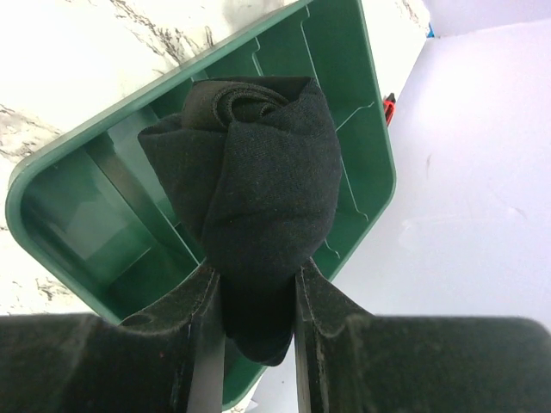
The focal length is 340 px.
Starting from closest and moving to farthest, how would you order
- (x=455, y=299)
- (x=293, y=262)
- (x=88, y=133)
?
(x=293, y=262) → (x=88, y=133) → (x=455, y=299)

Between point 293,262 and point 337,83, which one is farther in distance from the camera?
point 337,83

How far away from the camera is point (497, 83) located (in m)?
0.472

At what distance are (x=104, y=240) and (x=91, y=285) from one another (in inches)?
1.56

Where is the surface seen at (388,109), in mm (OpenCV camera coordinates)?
(163, -145, 495)

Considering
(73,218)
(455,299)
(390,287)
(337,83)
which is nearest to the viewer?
(73,218)

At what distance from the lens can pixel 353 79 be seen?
33.6cm

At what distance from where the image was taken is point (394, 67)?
1.665 ft

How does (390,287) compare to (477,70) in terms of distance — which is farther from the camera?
(477,70)

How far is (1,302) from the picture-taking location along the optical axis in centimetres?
22.1

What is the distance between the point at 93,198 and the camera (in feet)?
0.804

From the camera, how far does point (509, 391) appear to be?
0.102 feet

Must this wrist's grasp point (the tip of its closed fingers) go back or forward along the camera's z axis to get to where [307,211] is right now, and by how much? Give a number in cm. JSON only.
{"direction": "back", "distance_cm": 4.3}

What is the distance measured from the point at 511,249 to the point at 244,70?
0.335m

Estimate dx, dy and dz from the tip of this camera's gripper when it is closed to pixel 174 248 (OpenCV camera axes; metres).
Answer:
(-0.076, 0.012, 0.119)

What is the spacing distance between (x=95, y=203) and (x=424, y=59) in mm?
568

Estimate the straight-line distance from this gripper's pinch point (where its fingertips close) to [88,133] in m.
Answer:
0.112

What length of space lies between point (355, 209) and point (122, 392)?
0.369 meters

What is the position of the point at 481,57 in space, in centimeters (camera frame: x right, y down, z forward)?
(31.1, -23.1, 51.0)

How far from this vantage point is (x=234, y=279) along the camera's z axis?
0.340 feet

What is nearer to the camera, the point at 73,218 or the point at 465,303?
the point at 73,218

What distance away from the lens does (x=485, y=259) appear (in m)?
0.374

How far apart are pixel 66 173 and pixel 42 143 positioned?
0.077 feet

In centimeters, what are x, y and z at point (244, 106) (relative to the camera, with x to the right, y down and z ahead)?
(-1.0, -3.1, 10.2)

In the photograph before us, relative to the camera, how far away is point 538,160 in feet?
1.286

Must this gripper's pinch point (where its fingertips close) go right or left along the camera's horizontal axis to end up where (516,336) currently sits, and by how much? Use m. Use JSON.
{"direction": "right", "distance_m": 0.030}

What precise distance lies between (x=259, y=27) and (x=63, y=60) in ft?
0.428
